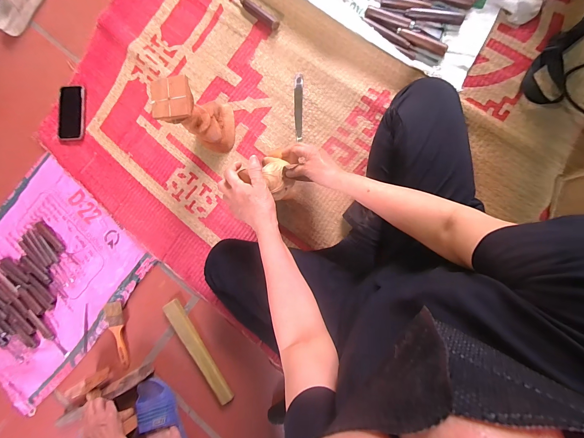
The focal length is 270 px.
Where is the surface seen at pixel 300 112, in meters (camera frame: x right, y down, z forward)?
(0.020, -0.257, 0.661)

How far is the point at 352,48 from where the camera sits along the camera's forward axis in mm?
626

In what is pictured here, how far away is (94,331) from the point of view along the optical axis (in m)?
0.718

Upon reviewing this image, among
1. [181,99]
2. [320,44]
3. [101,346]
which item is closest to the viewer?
[181,99]

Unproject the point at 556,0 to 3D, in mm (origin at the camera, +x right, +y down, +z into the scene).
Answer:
(534, -442, 555)

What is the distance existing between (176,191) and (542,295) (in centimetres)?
70.5

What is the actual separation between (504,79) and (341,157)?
1.217 ft

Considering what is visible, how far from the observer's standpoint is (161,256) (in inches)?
27.77

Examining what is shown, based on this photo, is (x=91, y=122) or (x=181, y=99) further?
(x=91, y=122)

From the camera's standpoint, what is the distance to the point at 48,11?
0.771 m

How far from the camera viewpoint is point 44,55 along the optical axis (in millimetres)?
836

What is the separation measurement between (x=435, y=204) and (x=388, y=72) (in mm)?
383

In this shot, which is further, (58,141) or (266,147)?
(58,141)

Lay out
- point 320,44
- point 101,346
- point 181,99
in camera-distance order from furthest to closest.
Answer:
point 101,346 → point 320,44 → point 181,99

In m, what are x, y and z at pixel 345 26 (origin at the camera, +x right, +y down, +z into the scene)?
(0.120, -0.430, 0.613)

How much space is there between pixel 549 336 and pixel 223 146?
2.137 feet

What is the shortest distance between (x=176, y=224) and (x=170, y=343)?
303 millimetres

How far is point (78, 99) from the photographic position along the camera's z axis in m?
0.751

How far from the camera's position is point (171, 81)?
20.70 inches

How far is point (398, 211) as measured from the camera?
43.4cm

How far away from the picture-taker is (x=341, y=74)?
63.9 centimetres

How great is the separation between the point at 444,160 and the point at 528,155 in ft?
0.803
